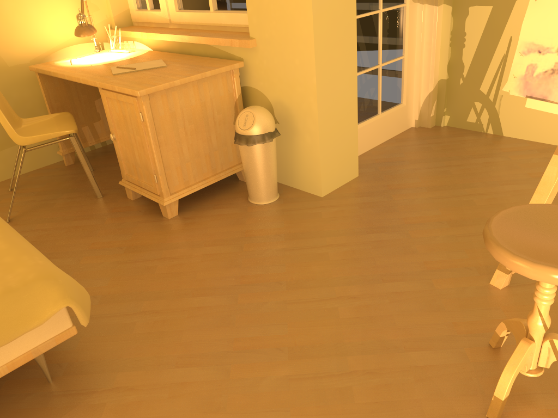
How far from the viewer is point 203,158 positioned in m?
2.74

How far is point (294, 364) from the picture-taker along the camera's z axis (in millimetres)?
1649

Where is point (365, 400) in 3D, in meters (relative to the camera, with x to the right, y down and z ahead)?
(0.27, 0.59, 1.50)

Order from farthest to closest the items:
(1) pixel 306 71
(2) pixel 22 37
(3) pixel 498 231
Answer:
1. (2) pixel 22 37
2. (1) pixel 306 71
3. (3) pixel 498 231

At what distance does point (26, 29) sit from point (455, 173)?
2917 mm

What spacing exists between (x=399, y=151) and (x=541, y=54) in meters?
1.65

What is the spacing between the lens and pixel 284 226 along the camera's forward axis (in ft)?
8.14

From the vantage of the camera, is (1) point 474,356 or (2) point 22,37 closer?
(1) point 474,356

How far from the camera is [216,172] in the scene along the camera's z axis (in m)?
2.83

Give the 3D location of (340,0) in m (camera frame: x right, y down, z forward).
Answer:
(0.30, -1.03, 2.38)

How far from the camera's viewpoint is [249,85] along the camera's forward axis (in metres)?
2.78

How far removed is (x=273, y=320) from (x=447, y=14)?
8.06ft

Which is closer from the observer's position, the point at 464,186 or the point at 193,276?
the point at 193,276

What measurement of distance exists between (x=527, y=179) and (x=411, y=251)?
101 cm

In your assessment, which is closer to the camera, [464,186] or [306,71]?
[306,71]

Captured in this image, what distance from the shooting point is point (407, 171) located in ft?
9.61

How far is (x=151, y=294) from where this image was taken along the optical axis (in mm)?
2070

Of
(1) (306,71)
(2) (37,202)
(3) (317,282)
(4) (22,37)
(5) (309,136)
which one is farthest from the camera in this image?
(4) (22,37)

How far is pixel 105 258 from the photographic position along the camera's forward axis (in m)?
2.36

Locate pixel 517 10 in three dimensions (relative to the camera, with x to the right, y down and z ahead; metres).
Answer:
(1.44, -1.20, 2.92)

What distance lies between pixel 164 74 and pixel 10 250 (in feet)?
4.21

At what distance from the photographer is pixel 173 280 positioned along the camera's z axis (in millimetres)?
2146

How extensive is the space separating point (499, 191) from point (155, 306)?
6.14 feet
